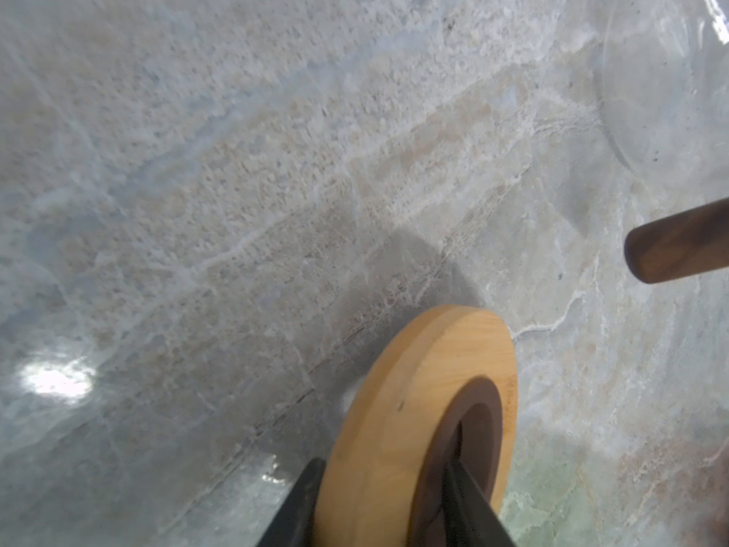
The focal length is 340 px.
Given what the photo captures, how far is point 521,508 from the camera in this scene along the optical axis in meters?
0.16

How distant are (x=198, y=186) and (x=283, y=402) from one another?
65mm

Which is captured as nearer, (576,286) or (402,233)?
(402,233)

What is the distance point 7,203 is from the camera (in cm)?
8.3

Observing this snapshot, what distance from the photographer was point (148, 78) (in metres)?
0.09

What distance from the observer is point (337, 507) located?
2.75 inches

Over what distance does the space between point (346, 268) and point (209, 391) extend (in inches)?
2.10

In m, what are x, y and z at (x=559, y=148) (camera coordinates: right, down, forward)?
(0.088, -0.052, 0.146)

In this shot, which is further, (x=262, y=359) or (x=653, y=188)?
(x=653, y=188)

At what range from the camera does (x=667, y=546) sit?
0.23 meters

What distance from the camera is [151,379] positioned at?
0.315ft

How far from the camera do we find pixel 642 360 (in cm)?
18.9

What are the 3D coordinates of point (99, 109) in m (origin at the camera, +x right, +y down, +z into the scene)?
(-0.063, -0.037, 0.087)

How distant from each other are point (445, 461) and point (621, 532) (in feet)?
0.69

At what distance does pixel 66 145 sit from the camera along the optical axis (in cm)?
8.5

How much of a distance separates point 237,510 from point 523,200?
15.0cm

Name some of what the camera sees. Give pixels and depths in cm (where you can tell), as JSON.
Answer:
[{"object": "wooden ring", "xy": [385, 444]}, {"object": "marble tabletop", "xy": [176, 182], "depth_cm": 9.4}]

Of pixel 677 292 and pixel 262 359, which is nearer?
pixel 262 359
